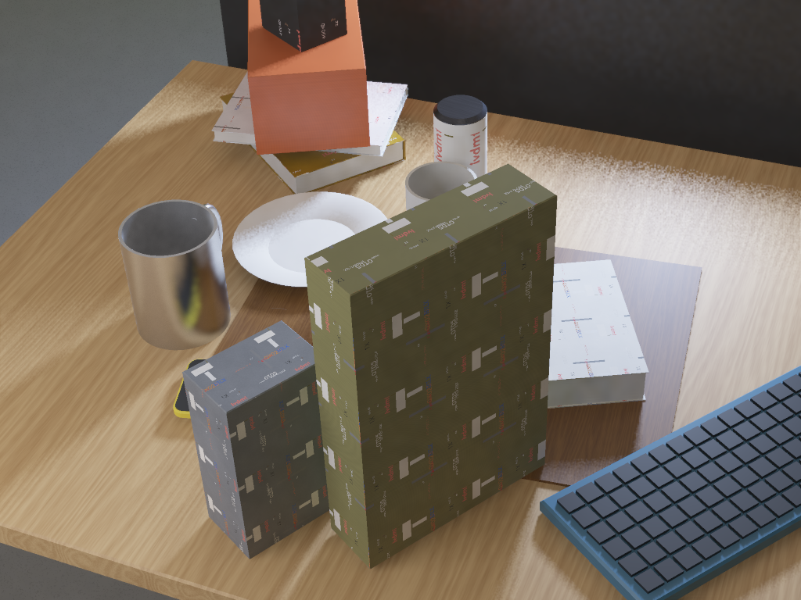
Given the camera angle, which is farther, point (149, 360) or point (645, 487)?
point (149, 360)

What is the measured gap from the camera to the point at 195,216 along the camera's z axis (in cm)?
126.8

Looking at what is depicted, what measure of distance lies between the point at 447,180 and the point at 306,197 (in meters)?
0.168

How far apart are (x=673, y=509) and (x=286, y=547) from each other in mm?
308

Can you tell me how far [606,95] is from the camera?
5.320ft

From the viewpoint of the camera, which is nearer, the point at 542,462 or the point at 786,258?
the point at 542,462

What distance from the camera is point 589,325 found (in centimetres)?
121.6

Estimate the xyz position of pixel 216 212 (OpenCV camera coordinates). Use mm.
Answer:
(-177, -84, 1298)

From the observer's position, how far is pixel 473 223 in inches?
36.76

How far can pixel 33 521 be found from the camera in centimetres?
110.5

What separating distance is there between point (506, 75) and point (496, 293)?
0.740m

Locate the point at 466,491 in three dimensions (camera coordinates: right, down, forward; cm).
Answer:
(5.3, 15.2, 107.7)

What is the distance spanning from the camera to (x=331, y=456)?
3.346 ft

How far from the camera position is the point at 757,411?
1151mm

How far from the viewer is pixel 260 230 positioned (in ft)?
4.548

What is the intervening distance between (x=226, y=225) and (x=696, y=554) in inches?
24.56

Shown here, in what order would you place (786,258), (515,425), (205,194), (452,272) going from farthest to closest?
(205,194), (786,258), (515,425), (452,272)
